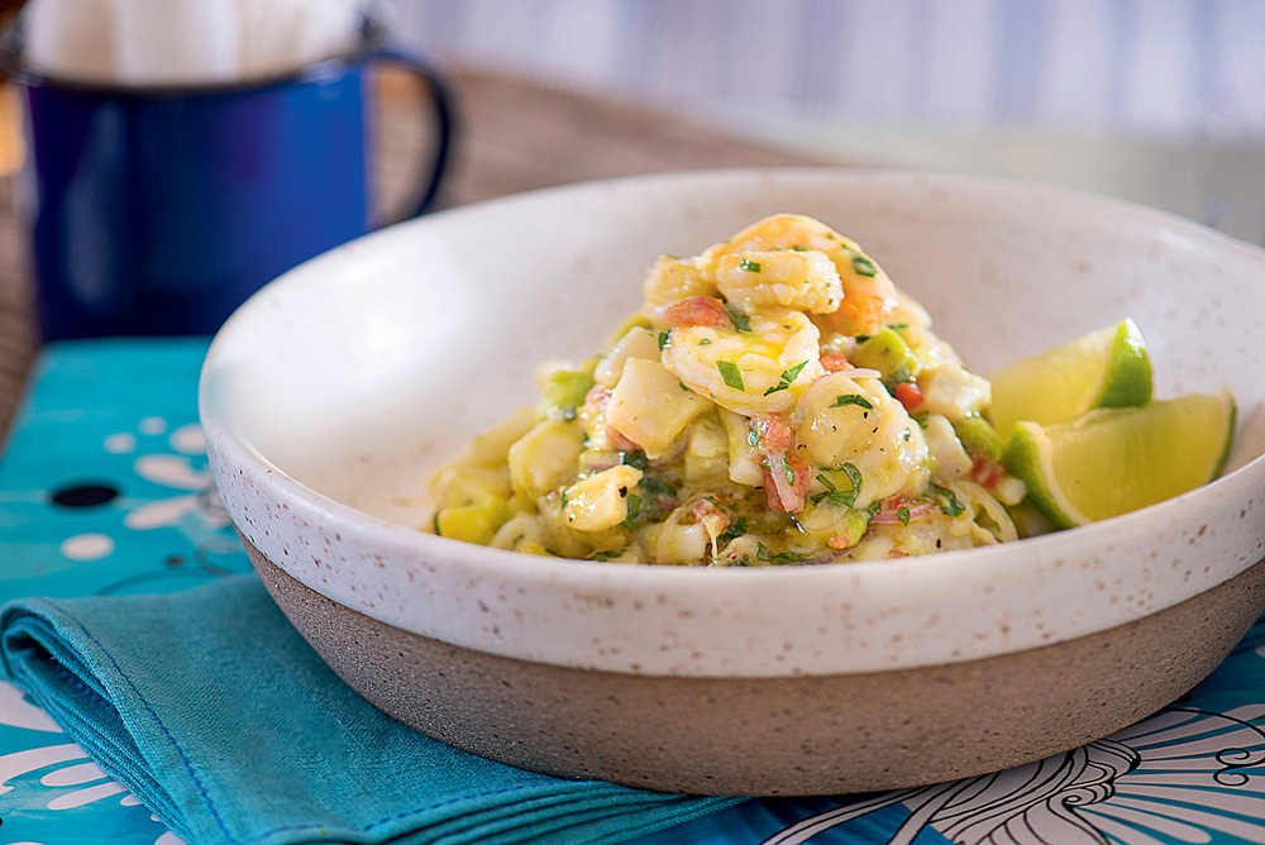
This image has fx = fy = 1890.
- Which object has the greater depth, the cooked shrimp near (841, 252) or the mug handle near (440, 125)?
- I think the mug handle.
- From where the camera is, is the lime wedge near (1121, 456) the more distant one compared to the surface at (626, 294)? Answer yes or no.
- No
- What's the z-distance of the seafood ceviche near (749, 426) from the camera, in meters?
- I'd say 0.358 meters.
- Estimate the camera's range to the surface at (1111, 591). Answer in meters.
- Close to 0.315 meters.
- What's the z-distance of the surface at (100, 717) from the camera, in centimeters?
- Approximately 36.4 centimeters.
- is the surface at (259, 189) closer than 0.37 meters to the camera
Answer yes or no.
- No
